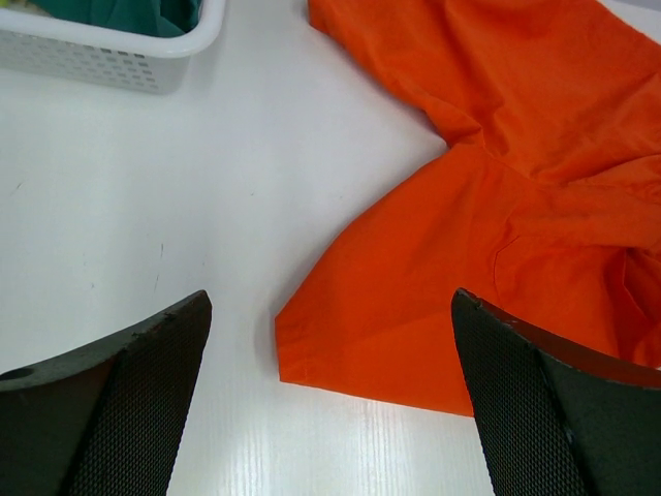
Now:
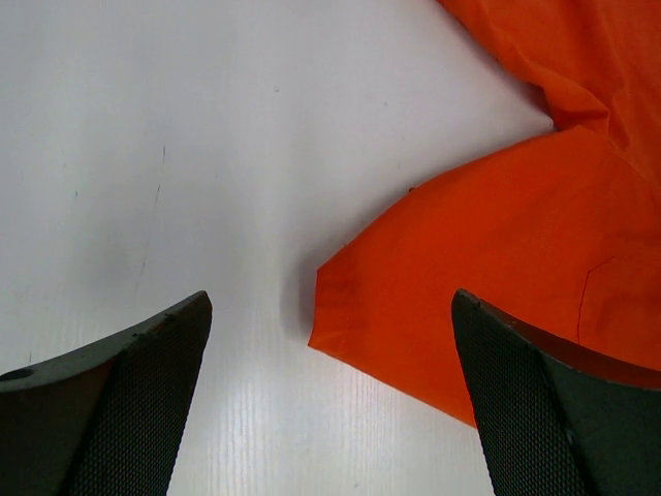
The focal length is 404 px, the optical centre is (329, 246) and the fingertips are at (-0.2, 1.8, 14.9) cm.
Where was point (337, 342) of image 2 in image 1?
[301, 371]
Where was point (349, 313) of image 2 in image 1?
[305, 345]
